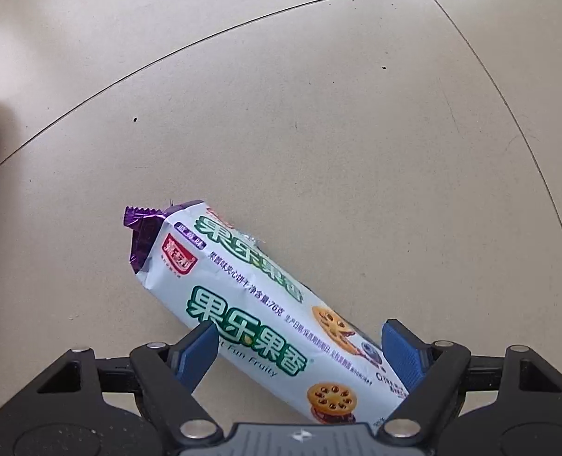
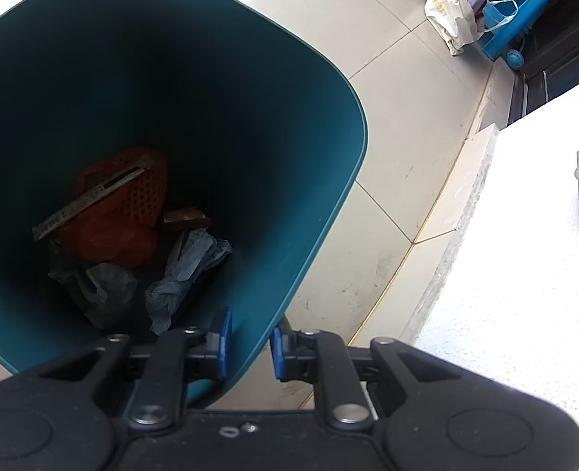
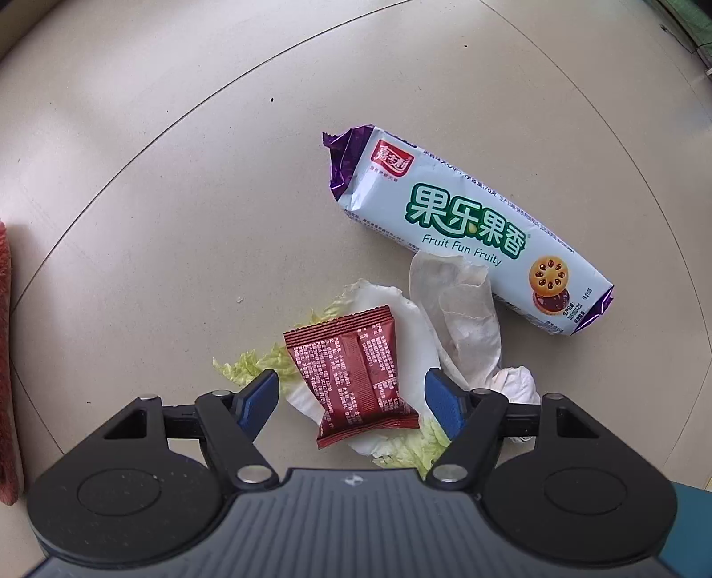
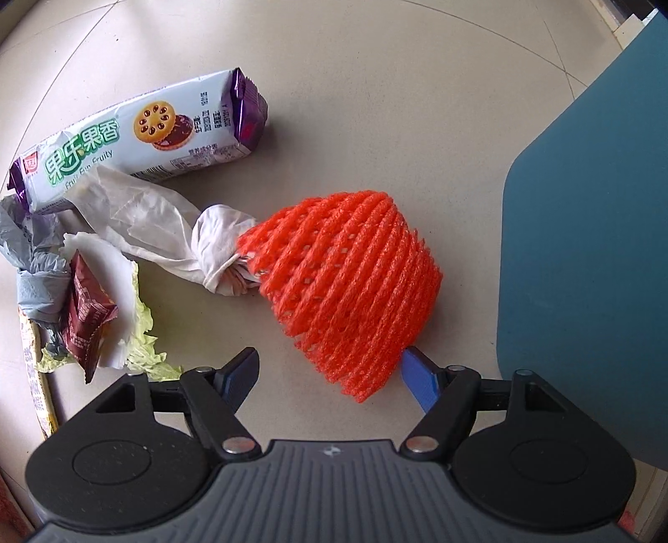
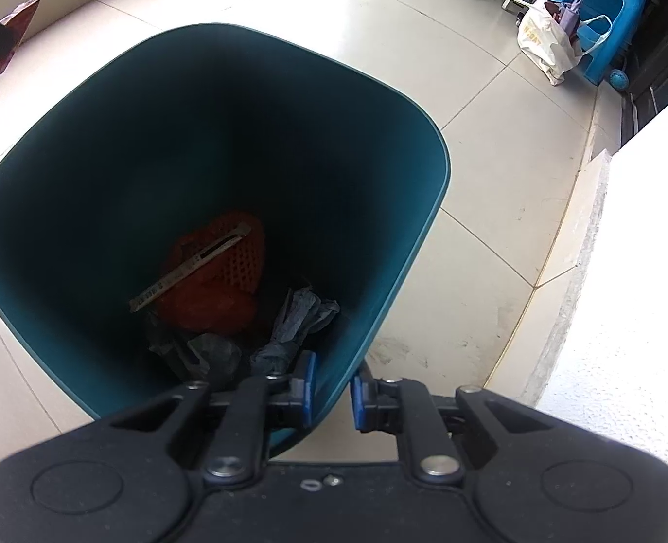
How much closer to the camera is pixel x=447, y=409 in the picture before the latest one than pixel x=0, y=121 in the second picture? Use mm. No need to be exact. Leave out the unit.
82
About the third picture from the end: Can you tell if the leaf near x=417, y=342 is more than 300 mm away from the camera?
no
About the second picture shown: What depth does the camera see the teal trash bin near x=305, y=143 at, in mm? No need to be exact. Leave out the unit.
213
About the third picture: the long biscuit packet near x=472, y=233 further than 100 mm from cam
yes
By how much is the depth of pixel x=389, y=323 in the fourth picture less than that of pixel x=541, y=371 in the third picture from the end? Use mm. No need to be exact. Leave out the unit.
76
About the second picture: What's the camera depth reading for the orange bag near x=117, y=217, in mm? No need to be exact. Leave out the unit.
306
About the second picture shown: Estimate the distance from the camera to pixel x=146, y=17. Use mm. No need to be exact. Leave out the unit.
193
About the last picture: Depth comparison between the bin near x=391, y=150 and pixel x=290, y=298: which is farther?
pixel x=290, y=298
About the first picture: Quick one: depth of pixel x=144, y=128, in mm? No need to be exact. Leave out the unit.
231
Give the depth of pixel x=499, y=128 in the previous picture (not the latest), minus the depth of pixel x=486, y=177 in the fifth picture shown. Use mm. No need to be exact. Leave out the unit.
-362
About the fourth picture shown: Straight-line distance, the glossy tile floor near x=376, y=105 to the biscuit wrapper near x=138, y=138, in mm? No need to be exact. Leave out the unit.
162
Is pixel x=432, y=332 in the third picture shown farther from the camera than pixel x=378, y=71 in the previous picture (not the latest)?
no
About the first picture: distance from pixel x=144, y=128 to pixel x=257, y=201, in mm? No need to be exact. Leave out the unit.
99
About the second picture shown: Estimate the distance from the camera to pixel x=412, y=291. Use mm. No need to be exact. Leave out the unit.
447
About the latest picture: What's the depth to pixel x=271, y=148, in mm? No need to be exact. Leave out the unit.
278
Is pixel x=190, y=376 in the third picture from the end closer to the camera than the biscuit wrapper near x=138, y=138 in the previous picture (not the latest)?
no
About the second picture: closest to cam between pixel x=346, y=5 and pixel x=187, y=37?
pixel x=187, y=37
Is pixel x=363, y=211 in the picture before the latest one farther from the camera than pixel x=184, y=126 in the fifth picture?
no
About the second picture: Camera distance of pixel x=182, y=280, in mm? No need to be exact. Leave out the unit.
337
